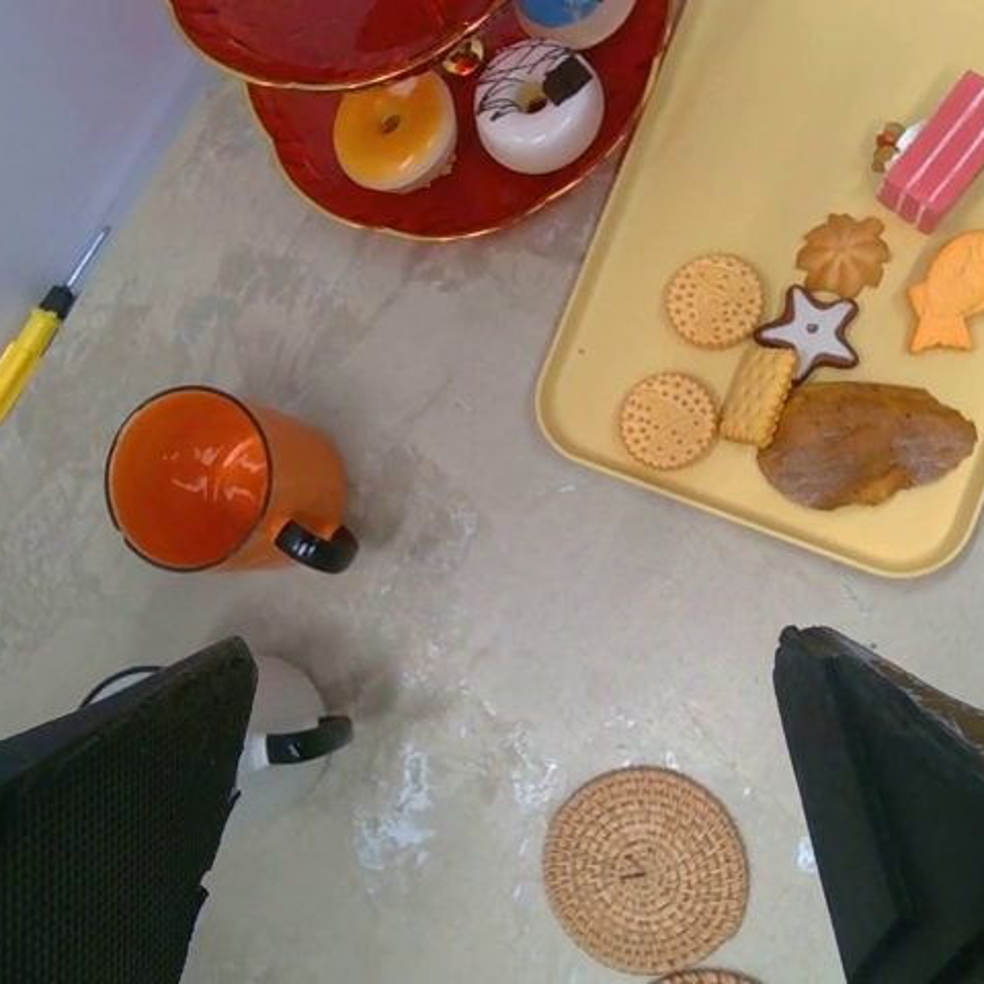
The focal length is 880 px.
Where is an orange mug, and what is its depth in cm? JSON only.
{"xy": [226, 480], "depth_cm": 46.4}
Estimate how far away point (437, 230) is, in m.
0.460
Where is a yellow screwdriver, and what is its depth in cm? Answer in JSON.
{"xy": [9, 374], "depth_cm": 53.5}
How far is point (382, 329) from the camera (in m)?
0.487
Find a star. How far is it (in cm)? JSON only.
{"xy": [812, 326], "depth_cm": 43.0}
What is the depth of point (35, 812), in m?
0.084
